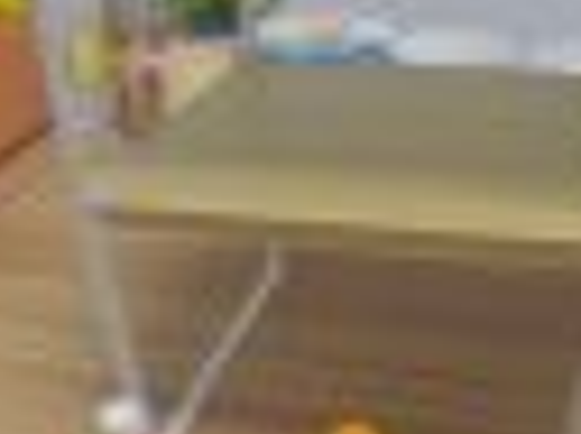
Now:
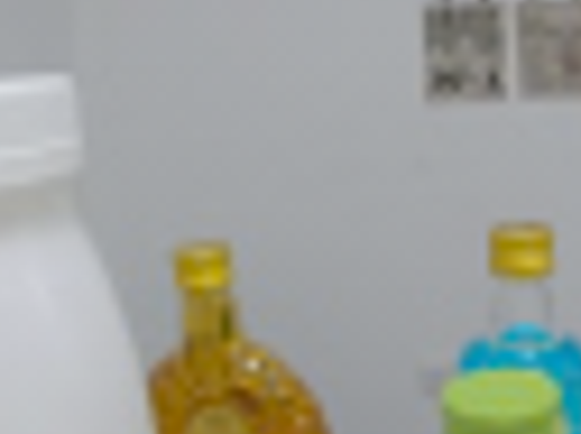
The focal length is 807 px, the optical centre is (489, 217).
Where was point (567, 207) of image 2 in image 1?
out of view
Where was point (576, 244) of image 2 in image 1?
out of view
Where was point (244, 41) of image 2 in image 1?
out of view
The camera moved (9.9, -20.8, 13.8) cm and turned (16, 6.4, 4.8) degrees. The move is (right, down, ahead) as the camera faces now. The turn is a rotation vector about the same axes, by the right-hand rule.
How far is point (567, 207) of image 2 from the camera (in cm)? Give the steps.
Match in image 1: out of view, so can't triangulate
Estimated depth ≈ 195.1 cm
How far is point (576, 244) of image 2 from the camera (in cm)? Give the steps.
Match in image 1: out of view, so can't triangulate
Estimated depth ≈ 196.8 cm
